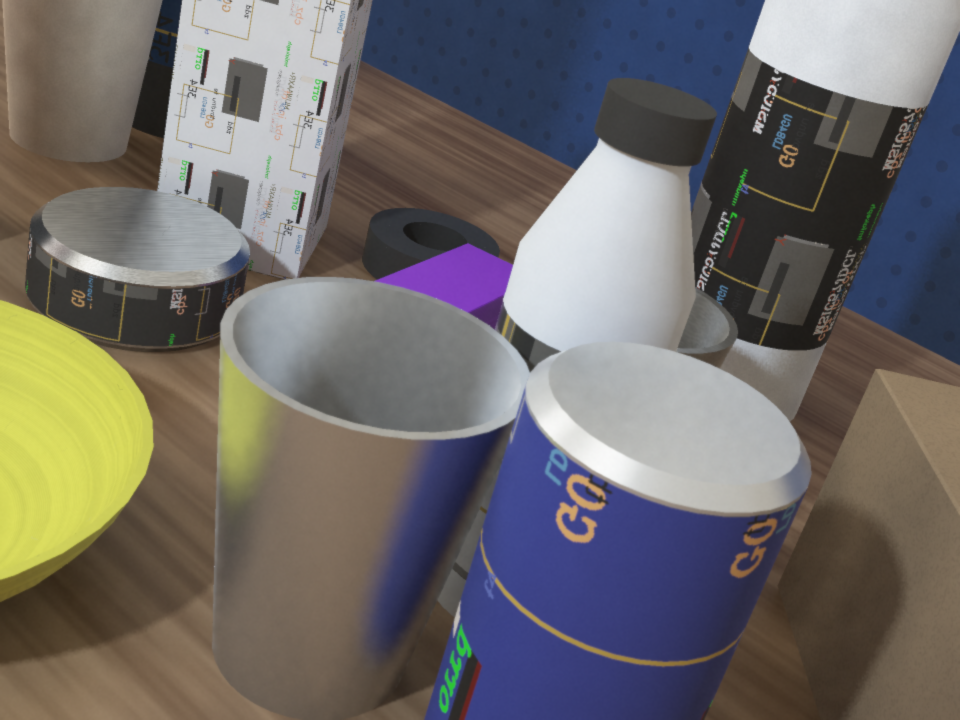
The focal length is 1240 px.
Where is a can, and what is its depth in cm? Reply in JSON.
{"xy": [135, 267], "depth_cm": 45.9}
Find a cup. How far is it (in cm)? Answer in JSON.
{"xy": [343, 494], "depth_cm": 28.6}
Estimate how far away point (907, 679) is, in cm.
33.6
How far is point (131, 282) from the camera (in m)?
0.46
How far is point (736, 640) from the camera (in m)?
0.28
